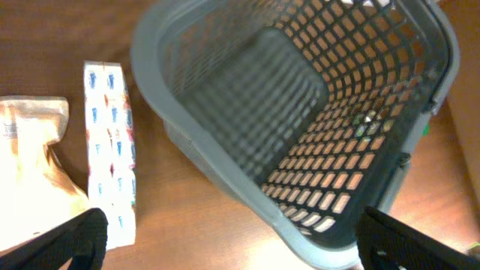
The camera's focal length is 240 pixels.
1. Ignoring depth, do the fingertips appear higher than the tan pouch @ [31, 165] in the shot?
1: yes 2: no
2
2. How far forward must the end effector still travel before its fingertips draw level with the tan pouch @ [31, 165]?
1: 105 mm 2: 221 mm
2
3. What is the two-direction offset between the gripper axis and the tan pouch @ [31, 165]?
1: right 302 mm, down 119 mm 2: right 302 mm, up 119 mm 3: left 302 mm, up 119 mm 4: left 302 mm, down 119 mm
4
